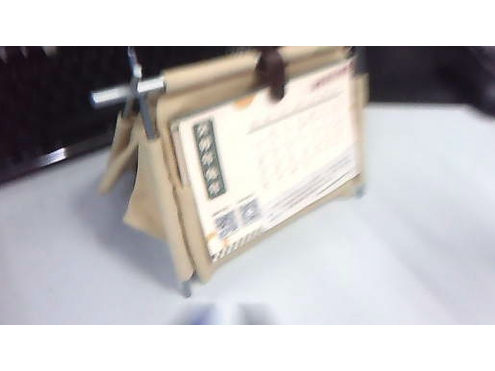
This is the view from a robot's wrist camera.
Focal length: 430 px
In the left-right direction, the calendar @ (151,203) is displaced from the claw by 7.4cm left.
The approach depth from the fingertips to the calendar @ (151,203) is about 17.5cm.
